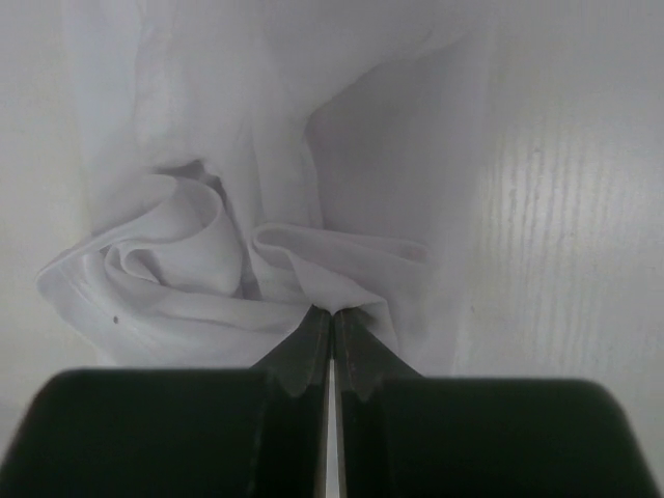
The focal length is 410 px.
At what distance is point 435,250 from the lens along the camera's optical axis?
0.527 ft

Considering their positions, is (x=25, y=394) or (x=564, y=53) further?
(x=25, y=394)

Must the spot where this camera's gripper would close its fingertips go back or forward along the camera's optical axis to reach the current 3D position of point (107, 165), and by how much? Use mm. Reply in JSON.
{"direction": "forward", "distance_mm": 25}

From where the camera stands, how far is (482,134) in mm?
145

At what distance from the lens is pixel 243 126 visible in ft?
0.485

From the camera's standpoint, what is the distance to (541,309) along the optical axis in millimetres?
159

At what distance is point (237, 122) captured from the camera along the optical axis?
14.8 cm

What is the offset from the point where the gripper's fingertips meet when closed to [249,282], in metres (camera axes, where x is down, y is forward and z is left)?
(-0.006, 0.016, 0.033)

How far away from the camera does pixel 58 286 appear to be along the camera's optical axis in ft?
0.624

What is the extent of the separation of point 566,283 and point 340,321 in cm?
9.6

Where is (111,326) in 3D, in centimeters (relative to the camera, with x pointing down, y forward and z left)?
(3.4, 19.0, 10.5)

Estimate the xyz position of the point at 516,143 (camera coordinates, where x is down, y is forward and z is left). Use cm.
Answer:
(-4.0, 14.4, -6.5)

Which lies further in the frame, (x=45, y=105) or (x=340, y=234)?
(x=45, y=105)

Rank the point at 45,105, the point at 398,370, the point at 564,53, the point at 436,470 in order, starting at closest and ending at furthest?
the point at 436,470 < the point at 398,370 < the point at 564,53 < the point at 45,105

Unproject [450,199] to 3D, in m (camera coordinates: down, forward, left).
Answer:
(-0.021, 0.155, -0.045)

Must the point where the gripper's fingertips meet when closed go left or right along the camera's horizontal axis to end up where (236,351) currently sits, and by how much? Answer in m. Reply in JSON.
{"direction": "left", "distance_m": 0.041}

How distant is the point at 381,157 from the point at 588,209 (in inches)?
3.02

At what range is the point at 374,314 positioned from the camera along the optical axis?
0.508 feet

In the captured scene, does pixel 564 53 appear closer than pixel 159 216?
Yes

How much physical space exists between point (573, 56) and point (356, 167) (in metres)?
0.080

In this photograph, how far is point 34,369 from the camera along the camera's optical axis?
25.3 centimetres

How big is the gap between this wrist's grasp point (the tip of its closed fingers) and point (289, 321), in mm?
23

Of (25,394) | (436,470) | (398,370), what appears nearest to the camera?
(436,470)

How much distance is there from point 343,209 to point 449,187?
0.041 m

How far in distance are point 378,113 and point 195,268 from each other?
94 millimetres

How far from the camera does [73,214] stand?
8.09 inches

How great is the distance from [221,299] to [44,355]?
15.8cm
